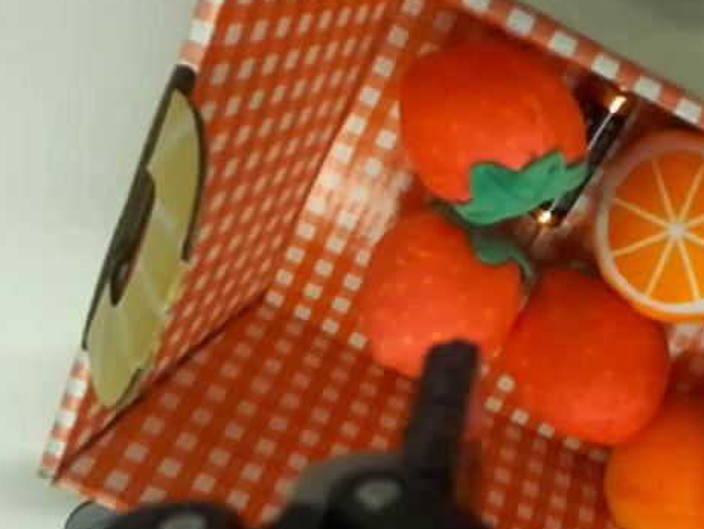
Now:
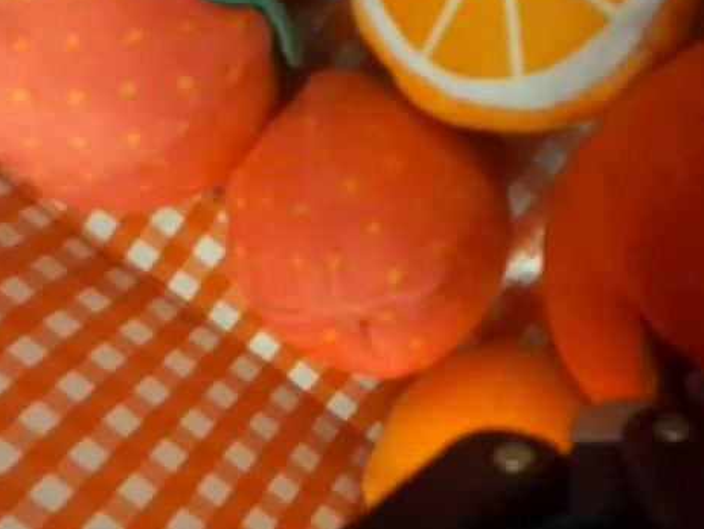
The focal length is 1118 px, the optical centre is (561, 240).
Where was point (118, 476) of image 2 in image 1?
hidden
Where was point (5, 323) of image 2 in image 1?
[359, 421]
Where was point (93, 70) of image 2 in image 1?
[443, 317]
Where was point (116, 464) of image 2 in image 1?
hidden
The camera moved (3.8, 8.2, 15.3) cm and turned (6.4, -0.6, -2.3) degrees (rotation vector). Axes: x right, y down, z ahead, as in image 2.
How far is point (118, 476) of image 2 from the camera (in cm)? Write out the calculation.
Match in image 1: hidden, so can't triangulate
Depth ≈ 19.9 cm
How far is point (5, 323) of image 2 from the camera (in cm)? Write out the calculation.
Match in image 1: (359, 421)
Lens distortion: small
With the camera's turn undone = (359, 421) rotated by (-6.4, 0.6, 2.3) degrees = (356, 543)
Shift in x = 356 − 5 = 351 px
Pixels from centre = 356 − 561 = -205 px
Depth = (focal length × move right − pixels from centre × move ahead) / shift = (1118 × 3.8 − (-205) × 15.3) / 351 = (4248.4 − (-3136.5)) / 351 = 7384.9 / 351 = 21.0 cm
